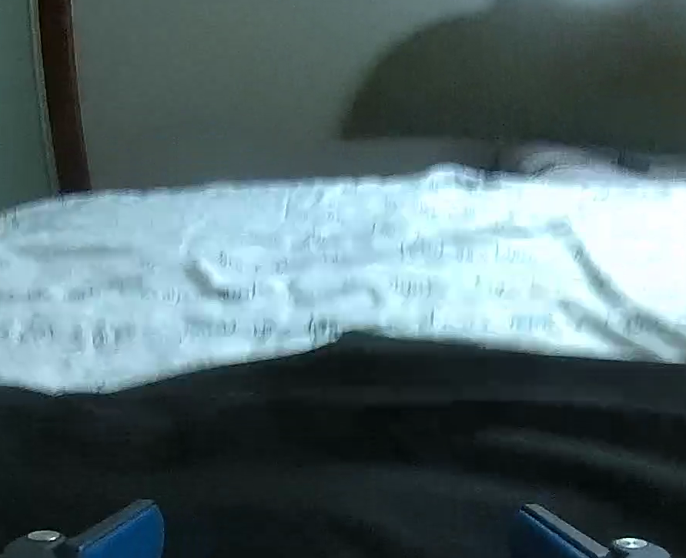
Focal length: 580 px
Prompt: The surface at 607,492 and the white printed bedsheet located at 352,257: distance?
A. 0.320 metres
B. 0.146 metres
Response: A.

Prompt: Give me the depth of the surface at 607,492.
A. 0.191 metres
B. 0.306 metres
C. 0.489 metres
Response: A.

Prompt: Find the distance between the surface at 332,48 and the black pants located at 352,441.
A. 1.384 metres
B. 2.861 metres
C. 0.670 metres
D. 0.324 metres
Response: A.

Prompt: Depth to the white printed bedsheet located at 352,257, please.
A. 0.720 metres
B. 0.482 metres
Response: B.

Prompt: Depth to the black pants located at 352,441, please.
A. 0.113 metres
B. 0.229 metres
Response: B.

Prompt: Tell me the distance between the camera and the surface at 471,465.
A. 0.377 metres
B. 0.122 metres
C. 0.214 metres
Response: C.

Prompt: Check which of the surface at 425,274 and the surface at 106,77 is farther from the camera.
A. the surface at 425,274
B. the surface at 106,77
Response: B.

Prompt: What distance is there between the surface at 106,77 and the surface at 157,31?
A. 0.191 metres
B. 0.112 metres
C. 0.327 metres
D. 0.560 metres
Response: A.

